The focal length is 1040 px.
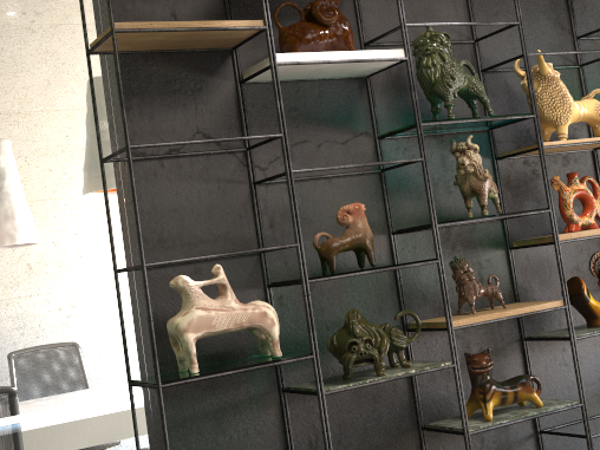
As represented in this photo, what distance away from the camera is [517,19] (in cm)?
364

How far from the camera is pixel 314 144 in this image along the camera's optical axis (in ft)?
11.6

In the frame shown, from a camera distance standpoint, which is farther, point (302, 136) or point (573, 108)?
point (573, 108)

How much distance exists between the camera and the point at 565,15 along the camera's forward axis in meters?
4.10

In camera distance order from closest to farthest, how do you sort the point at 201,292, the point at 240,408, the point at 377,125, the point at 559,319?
the point at 201,292
the point at 240,408
the point at 377,125
the point at 559,319

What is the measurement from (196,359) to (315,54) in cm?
101

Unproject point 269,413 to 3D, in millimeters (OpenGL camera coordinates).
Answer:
(-94, -598, -3360)

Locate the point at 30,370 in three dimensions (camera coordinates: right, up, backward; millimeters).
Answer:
(-786, -422, -3103)

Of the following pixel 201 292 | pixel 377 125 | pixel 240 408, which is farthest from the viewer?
pixel 377 125

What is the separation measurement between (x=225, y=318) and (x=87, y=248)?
19.1 inches

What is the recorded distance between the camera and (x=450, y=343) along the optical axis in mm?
3374

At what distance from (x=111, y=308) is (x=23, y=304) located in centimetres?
27

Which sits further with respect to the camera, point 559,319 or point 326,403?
point 559,319

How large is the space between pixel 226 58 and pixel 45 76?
0.58 m

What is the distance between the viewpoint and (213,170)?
3353 millimetres

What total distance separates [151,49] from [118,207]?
51 centimetres

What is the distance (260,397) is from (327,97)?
3.38 feet

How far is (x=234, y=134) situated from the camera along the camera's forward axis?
3398mm

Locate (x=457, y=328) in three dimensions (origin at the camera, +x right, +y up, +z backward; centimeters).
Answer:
(51, -34, -339)

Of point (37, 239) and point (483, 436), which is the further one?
point (483, 436)

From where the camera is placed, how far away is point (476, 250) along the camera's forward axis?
149 inches

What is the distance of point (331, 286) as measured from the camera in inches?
138

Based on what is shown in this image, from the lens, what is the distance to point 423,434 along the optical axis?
3.60m
